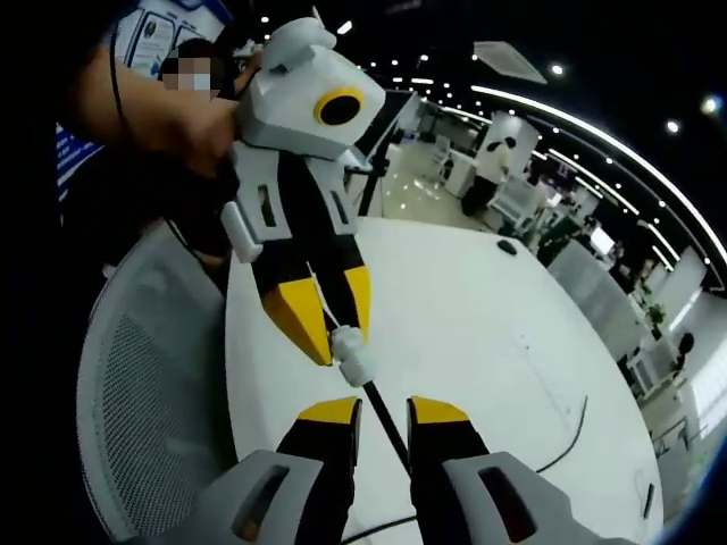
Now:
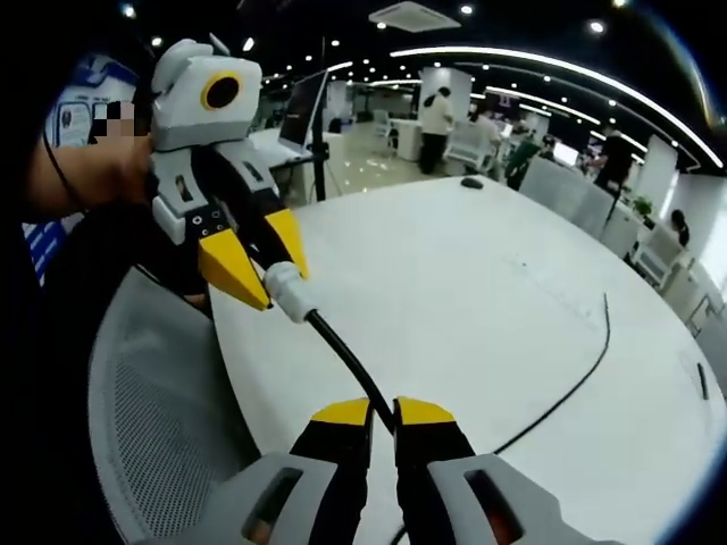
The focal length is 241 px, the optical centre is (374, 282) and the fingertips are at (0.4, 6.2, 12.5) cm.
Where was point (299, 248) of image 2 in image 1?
[367, 311]
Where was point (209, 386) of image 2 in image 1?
[202, 360]
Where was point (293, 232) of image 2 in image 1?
[365, 292]
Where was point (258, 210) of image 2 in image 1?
[339, 261]
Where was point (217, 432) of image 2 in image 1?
[199, 408]
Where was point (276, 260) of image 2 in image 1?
[346, 322]
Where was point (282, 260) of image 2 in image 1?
[352, 325]
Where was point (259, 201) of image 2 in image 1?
[341, 250]
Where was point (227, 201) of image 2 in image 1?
[308, 233]
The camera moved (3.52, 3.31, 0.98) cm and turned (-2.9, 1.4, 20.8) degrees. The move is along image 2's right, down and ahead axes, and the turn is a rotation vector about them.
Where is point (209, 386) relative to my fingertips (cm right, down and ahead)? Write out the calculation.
Same point in image 1: (202, 360)
Lens distortion: too large to triangulate
Depth: about 24.0 cm
Right of the camera: about -21.6 cm
Down from the camera: about 13.7 cm
From the fingertips = (right, down, depth) - fingertips = (-21.6, 13.7, 24.0) - (0.4, 6.2, 12.5) = (-22.0, 7.5, 11.5) cm
Between the fingers? no
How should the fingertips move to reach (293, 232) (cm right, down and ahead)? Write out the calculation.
Same point in image 1: (365, 292)
Lens distortion: too large to triangulate
Depth: about 13.9 cm
Right of the camera: about -4.9 cm
Down from the camera: about -3.1 cm
From the fingertips = (right, down, depth) - fingertips = (-4.9, -3.1, 13.9) - (0.4, 6.2, 12.5) = (-5.3, -9.3, 1.4) cm
Between the fingers? no
